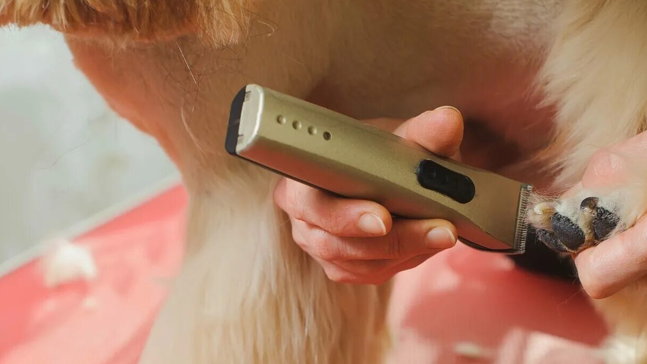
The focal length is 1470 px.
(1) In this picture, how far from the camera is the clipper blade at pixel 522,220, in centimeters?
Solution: 69.2 centimeters from the camera.
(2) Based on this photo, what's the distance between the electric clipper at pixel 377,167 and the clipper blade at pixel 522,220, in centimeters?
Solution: About 9.1 centimeters.
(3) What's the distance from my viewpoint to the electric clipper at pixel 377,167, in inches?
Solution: That's 25.0 inches.
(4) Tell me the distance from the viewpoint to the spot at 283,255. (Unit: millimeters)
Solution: The depth is 724 millimeters.
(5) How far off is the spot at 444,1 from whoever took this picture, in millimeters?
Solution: Roughly 712 millimeters from the viewpoint.
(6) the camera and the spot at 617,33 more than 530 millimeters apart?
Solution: Yes
